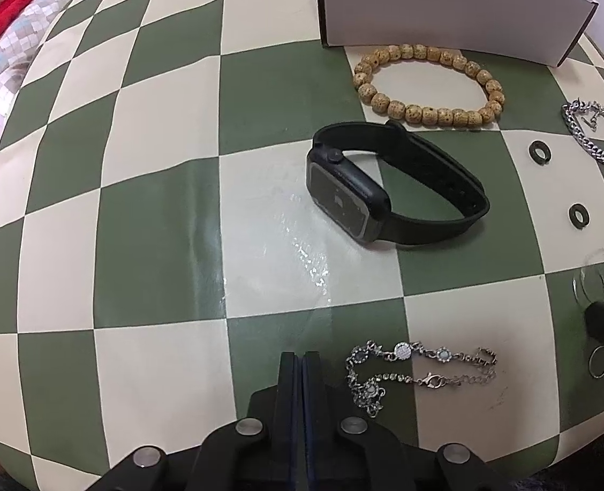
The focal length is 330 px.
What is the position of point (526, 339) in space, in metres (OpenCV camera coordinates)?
(0.104, 0.041, 0.122)

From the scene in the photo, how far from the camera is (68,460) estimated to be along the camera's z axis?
0.12 meters

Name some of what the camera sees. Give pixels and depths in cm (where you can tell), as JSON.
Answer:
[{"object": "silver gem bracelet", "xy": [422, 372]}, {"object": "black smartwatch", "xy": [379, 195], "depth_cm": 11.2}]

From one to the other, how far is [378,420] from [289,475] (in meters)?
0.07

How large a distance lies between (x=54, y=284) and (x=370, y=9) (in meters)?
0.24

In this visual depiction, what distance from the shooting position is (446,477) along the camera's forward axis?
5.2cm

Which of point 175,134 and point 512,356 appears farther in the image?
point 175,134

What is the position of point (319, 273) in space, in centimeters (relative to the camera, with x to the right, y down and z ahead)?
(0.8, 1.2, 13.9)

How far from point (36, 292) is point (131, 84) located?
0.494ft

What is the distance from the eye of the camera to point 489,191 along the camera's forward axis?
0.469 feet

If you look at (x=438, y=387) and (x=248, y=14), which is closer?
(x=438, y=387)

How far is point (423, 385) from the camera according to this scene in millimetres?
122

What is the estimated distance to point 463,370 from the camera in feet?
0.40

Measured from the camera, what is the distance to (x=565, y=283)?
0.415 ft

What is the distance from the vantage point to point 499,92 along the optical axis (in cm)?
14.8

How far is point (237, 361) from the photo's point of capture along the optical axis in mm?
132

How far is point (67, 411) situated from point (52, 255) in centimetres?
9.2

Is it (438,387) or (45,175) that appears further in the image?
(45,175)
